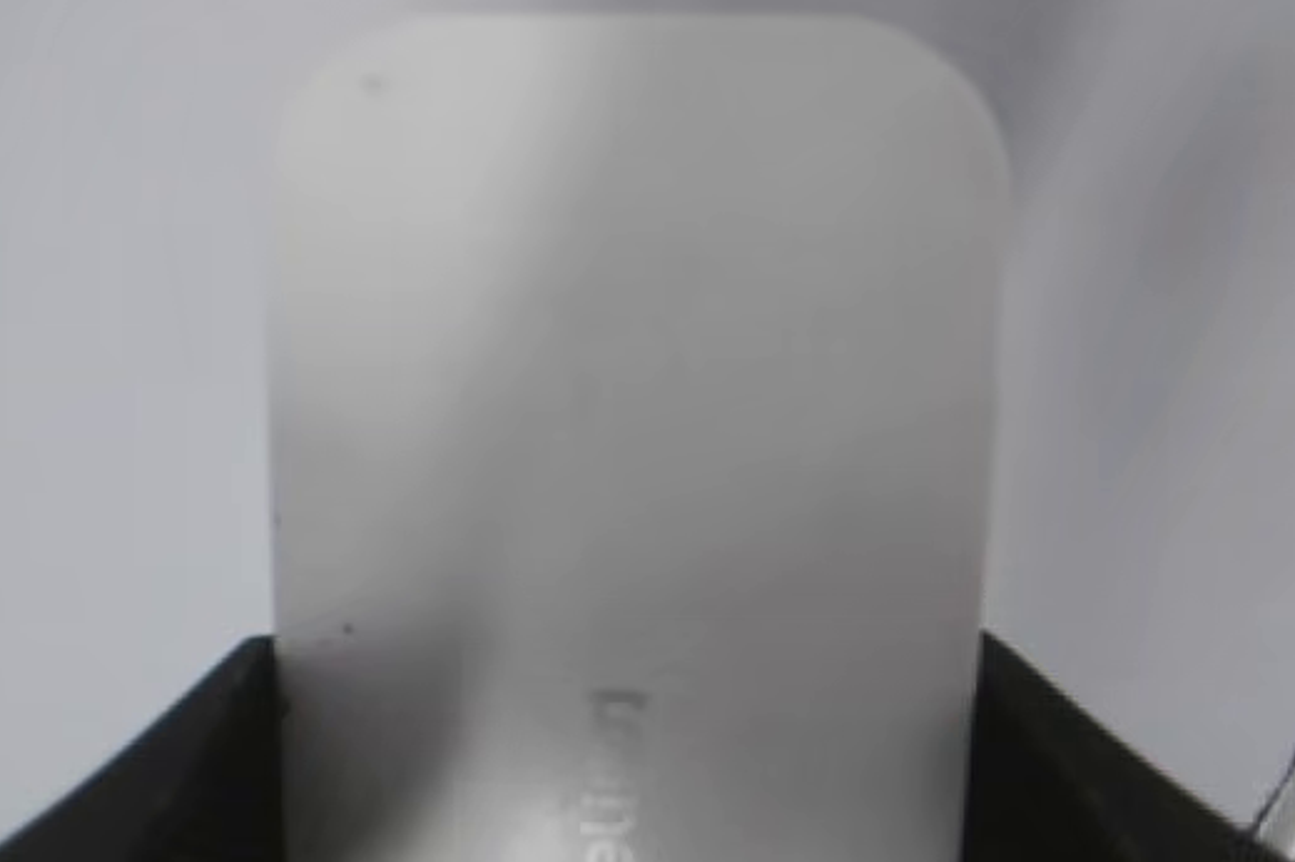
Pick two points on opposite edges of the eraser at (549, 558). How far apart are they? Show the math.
Actual span ≈ 6.2 cm
Edges: (275, 558), (982, 558)
Apparent span = 982 - 275 = 707 px
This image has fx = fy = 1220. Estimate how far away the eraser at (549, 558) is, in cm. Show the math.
Depth = focal length * actual span / apparent span = 1220 * 6.2 / 707 = 10.7 cm
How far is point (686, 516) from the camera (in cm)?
10.5
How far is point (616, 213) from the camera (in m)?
0.102
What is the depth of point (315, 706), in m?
0.110
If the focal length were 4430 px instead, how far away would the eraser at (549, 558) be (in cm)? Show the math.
Depth = focal length * actual span / apparent span = 4430 * 6.2 / 707 = 38.8 cm
